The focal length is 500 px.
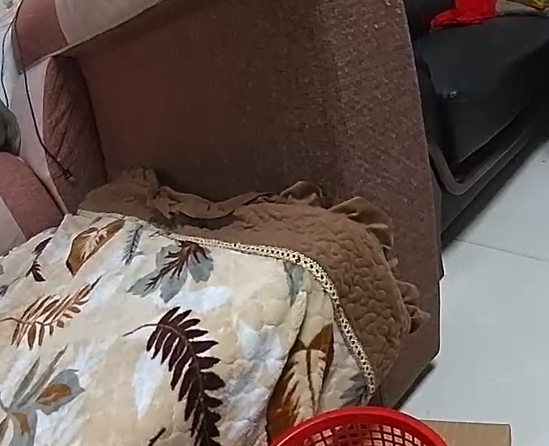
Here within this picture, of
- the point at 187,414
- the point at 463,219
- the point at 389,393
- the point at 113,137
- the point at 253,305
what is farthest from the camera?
the point at 463,219

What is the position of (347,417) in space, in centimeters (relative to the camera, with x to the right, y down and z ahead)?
(7.4, 19.5, 47.1)

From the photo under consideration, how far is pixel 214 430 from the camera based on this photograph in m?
0.446

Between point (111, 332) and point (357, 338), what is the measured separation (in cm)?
28.3

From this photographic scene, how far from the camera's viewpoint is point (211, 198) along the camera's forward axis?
2.735 ft

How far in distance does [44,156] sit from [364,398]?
2.831ft

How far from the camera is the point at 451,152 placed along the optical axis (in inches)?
41.92

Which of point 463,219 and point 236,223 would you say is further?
point 463,219

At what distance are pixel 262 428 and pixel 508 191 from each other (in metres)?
1.233

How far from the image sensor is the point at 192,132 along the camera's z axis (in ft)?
2.641

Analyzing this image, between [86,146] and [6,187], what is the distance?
8.15 inches

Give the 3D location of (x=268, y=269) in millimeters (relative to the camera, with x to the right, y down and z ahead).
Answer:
(-6, 52, 550)

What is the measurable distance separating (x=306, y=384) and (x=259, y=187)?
0.325 m

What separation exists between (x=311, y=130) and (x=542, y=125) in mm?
1333

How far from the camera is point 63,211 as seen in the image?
1.073m

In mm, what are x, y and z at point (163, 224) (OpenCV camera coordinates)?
(-178, -1, 792)

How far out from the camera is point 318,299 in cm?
52.8

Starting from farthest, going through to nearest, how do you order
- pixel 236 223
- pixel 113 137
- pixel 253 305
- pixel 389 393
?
1. pixel 113 137
2. pixel 389 393
3. pixel 236 223
4. pixel 253 305

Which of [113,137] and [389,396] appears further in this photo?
[113,137]

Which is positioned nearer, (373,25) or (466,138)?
(373,25)

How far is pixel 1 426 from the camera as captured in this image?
44.9 cm

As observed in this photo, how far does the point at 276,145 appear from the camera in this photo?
674mm

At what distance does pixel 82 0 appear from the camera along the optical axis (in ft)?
2.555
